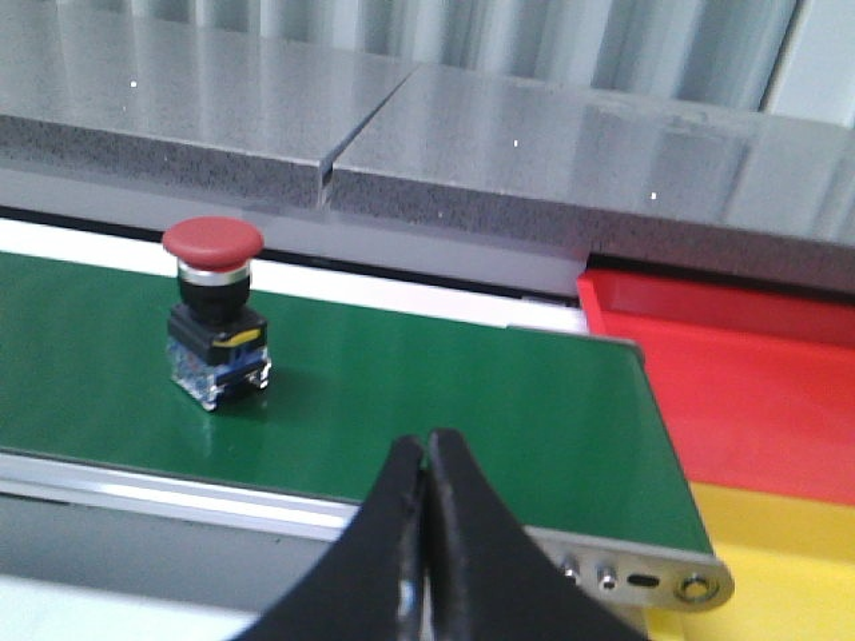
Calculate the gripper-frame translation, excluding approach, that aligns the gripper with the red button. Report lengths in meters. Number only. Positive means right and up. -0.085, 0.003
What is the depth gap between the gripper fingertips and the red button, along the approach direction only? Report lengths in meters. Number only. 0.150
